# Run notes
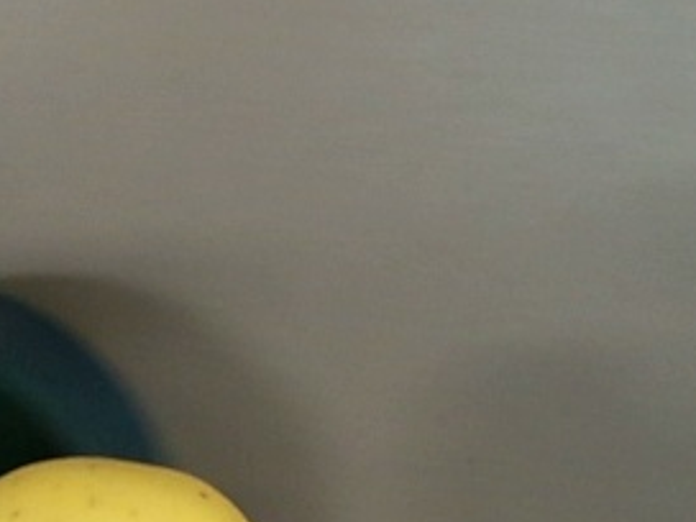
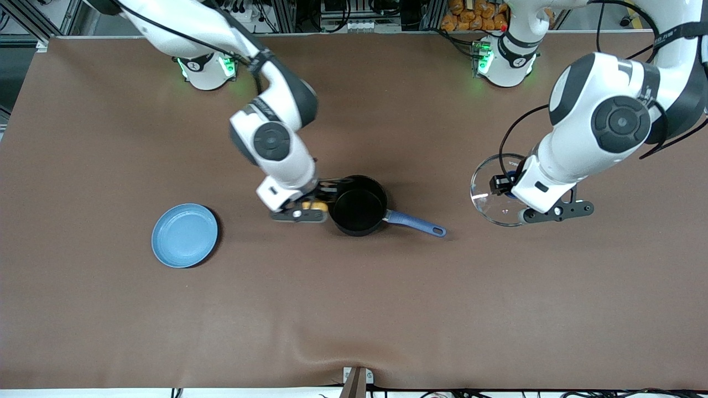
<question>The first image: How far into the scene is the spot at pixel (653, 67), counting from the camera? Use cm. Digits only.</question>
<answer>28.8</answer>
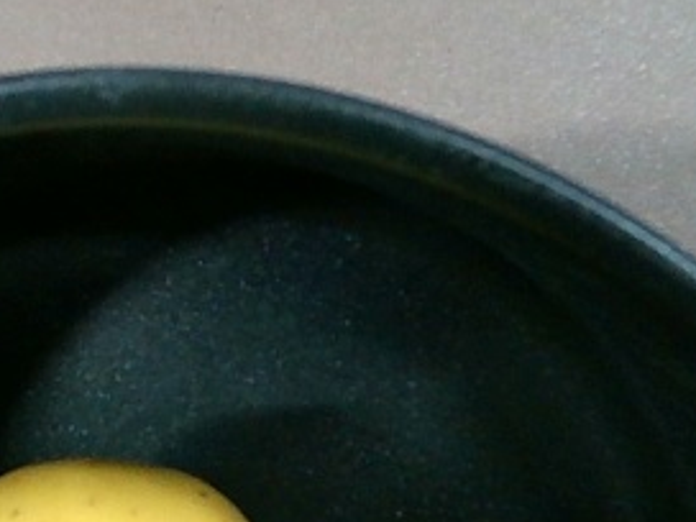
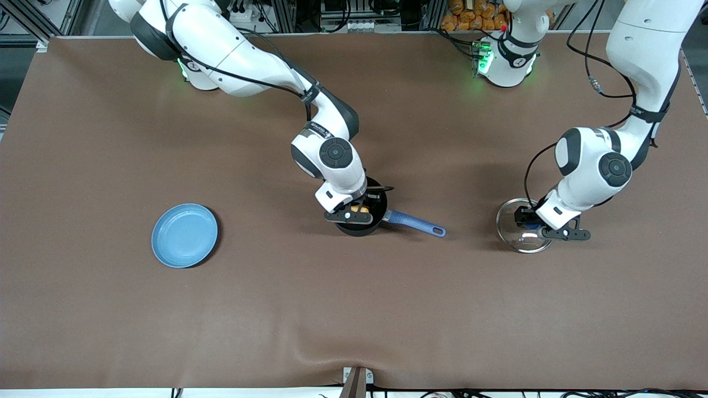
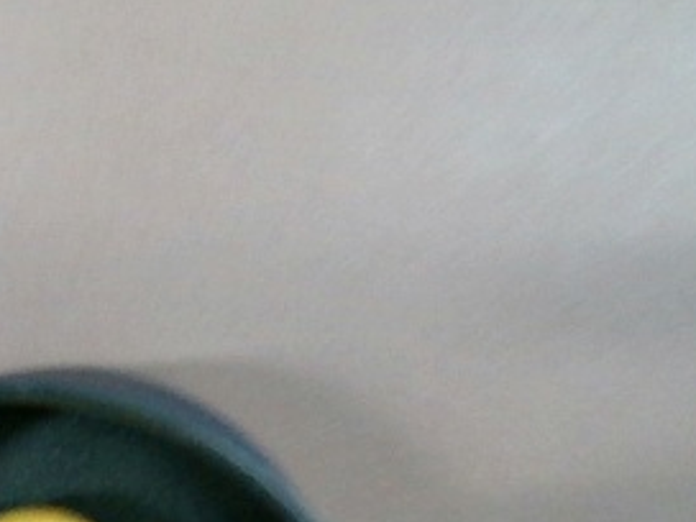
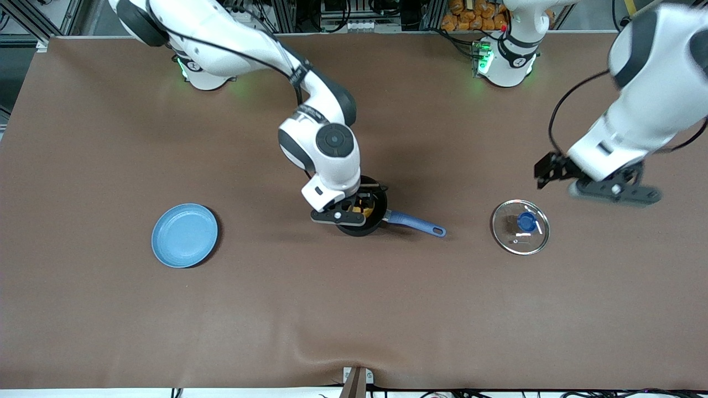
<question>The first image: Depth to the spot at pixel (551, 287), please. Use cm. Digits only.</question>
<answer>29.1</answer>
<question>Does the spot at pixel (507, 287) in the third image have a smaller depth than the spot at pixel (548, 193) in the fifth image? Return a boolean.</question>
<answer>true</answer>
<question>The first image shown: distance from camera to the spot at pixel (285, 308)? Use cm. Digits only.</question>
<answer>28.8</answer>
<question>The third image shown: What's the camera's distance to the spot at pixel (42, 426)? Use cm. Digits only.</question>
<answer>16.3</answer>
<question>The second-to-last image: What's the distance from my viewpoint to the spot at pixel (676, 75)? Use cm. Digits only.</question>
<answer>30.1</answer>
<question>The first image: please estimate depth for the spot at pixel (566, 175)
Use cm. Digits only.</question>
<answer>28.9</answer>
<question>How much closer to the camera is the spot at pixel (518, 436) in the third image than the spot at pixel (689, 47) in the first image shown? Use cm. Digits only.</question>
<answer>12.5</answer>
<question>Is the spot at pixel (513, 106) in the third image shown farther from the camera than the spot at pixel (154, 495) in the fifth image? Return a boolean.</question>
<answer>false</answer>
